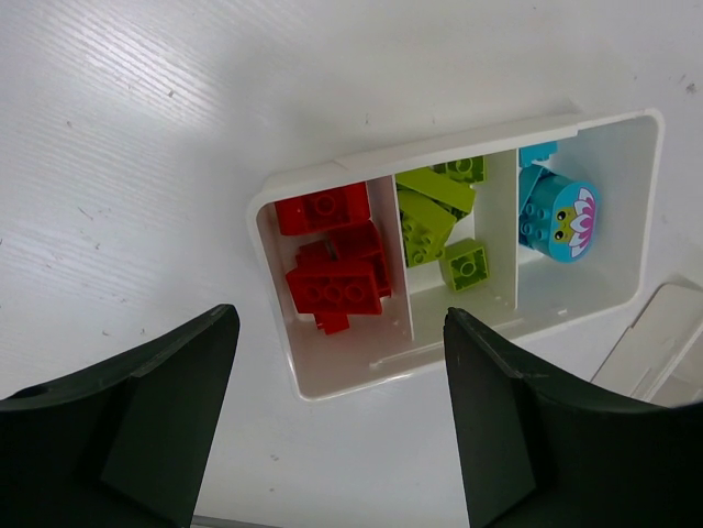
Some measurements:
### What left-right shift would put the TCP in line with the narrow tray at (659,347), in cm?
Roughly 31.1cm right.

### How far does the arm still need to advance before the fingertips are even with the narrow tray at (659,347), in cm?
12.9cm.

